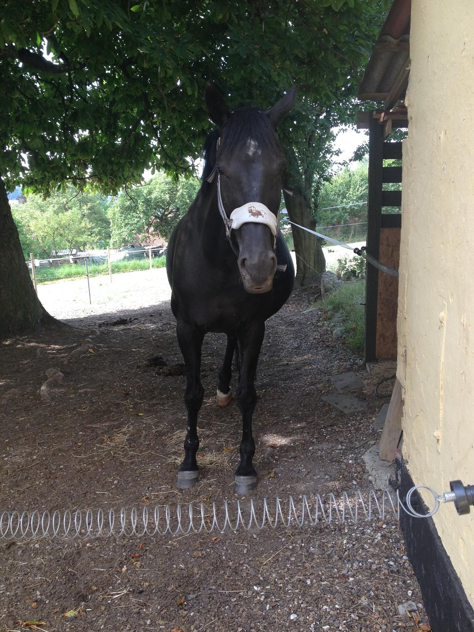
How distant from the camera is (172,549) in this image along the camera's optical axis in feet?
9.11

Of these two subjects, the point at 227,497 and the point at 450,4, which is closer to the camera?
the point at 450,4

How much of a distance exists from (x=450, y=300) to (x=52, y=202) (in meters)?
54.3

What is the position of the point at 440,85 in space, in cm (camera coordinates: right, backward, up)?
(85, -190, 96)

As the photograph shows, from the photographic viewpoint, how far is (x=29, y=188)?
1029 centimetres

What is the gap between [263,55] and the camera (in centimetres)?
454

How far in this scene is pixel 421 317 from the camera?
230 cm

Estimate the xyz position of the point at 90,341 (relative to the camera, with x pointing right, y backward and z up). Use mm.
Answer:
(-2377, -7387, -411)

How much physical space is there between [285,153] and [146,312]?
5.67 meters

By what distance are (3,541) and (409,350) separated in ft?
9.24

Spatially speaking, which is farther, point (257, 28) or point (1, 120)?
point (1, 120)

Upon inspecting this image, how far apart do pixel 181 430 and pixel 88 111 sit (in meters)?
4.34

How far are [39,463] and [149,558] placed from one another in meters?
1.64

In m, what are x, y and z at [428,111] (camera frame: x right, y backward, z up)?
(0.90, -2.14, 0.96)

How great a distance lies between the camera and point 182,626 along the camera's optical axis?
223cm

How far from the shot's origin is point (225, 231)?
115 inches

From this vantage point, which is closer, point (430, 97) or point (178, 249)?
point (430, 97)

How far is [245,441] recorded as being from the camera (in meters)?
3.52

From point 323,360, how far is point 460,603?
15.0 feet

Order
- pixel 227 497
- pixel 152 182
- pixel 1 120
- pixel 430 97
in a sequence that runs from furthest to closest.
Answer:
pixel 152 182 → pixel 1 120 → pixel 227 497 → pixel 430 97

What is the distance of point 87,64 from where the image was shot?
4973mm

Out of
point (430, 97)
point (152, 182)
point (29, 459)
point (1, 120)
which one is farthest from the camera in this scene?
point (152, 182)

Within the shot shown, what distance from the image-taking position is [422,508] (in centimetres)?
229
